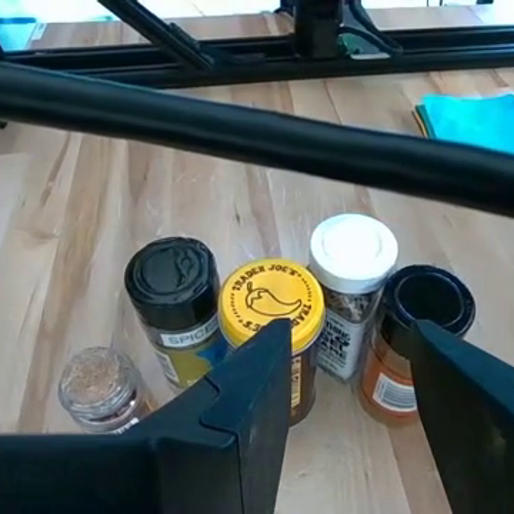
> From the camera's view, to sweep the black-lidded jar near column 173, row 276 away from the gripper, do you sweep to the left?
yes
> After a left-right mirror of this image, would the black-lidded jar sit in the right or left half?
right
